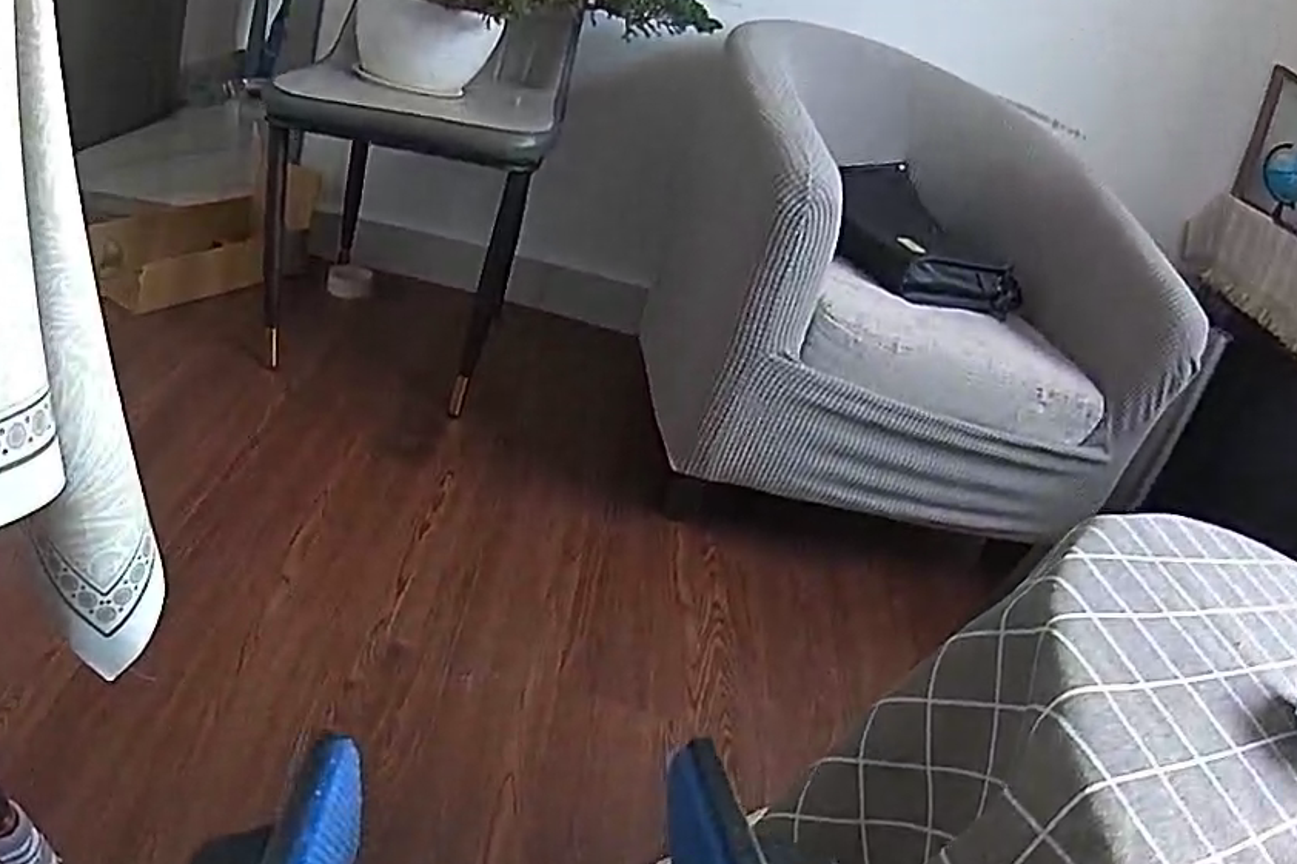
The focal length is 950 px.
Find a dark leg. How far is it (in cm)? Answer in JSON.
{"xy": [515, 184], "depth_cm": 124.2}
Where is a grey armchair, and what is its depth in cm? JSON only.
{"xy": [797, 379], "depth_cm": 108.8}
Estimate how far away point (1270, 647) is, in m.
0.367
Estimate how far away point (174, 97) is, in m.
2.536
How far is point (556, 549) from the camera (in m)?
1.187
